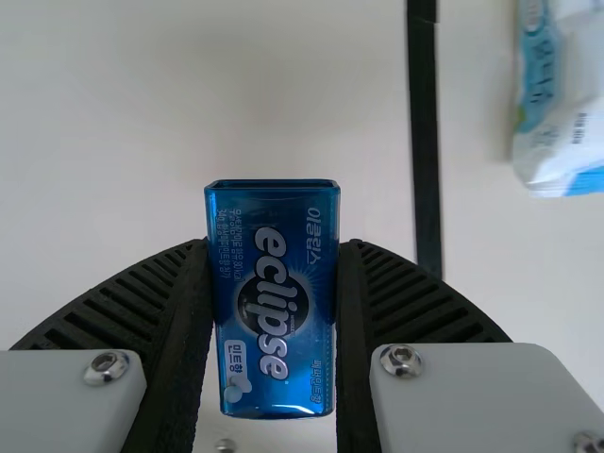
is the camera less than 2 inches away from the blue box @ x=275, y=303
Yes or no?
No.

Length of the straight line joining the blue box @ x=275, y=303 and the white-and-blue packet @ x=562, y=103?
Approx. 7.2 inches.

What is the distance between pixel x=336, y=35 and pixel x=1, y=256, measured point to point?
Approx. 11.4 inches.

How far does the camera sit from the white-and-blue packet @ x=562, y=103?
Approx. 7.4 inches.

